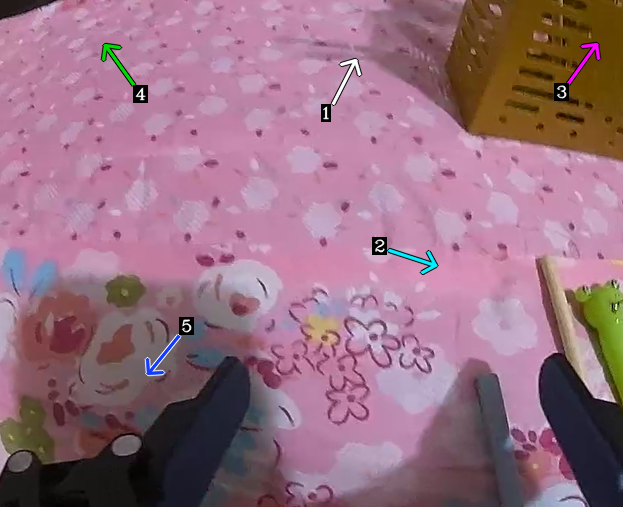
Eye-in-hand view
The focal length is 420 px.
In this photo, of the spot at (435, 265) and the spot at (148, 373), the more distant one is the spot at (435, 265).
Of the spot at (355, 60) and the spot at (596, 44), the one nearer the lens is the spot at (596, 44).
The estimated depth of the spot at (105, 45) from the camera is 24.7 cm.
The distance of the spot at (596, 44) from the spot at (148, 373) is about 23.2 cm.
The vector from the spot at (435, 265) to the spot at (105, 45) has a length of 26.8 cm.
